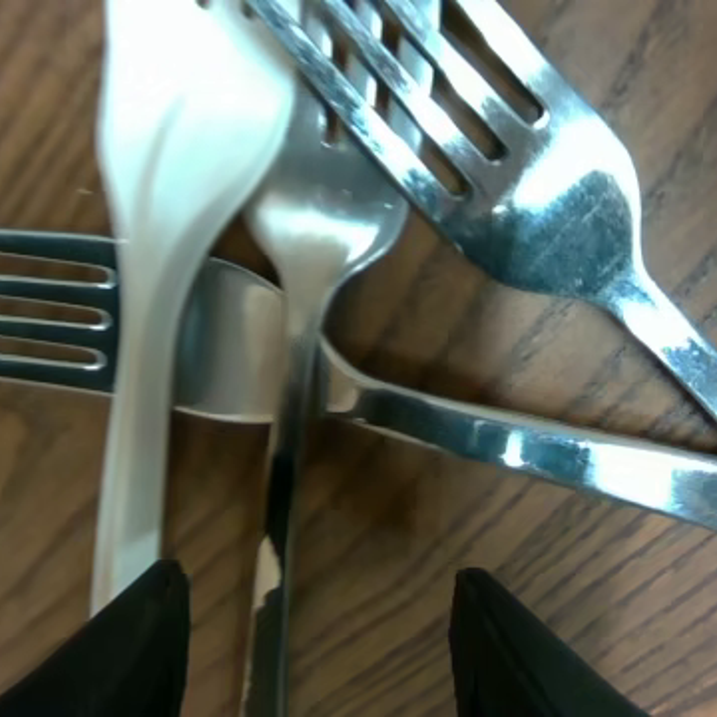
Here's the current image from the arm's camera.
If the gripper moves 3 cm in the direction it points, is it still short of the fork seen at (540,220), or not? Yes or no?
No
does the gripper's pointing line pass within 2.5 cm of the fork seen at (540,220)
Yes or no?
No
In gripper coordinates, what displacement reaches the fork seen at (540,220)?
Right: 3.1 cm, then up: 5.0 cm, then forward: 1.9 cm
